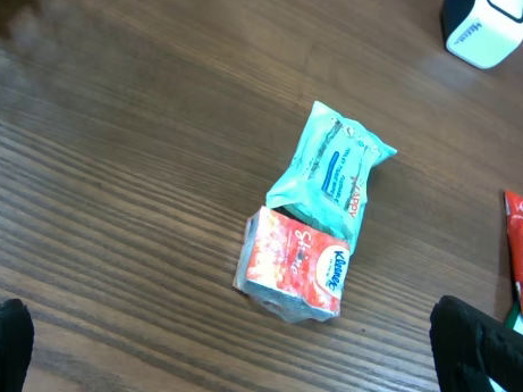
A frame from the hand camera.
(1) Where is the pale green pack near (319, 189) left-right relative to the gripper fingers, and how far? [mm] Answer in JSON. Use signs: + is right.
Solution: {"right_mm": 60}
